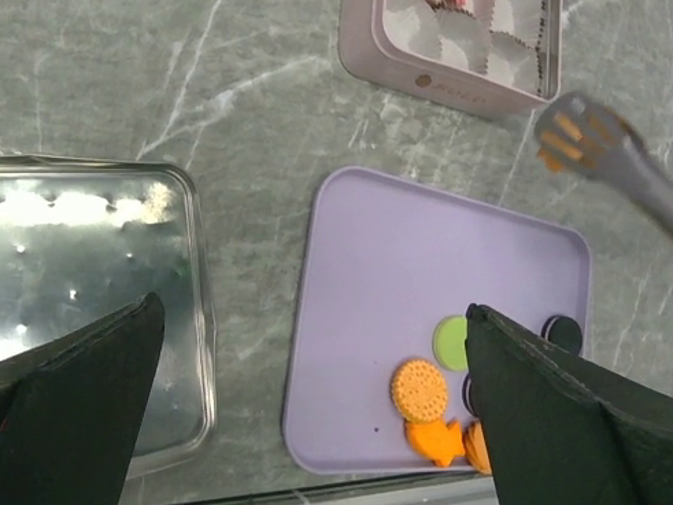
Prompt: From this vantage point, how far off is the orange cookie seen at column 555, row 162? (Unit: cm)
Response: 36.9 cm

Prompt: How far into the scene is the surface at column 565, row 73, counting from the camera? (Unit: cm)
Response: 53.7 cm

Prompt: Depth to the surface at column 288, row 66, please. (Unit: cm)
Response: 38.4 cm

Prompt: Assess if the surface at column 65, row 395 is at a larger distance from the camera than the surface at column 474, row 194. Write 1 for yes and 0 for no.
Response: 0

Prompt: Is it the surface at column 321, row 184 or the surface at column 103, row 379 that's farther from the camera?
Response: The surface at column 321, row 184

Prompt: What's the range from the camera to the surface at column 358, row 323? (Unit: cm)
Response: 40.2 cm

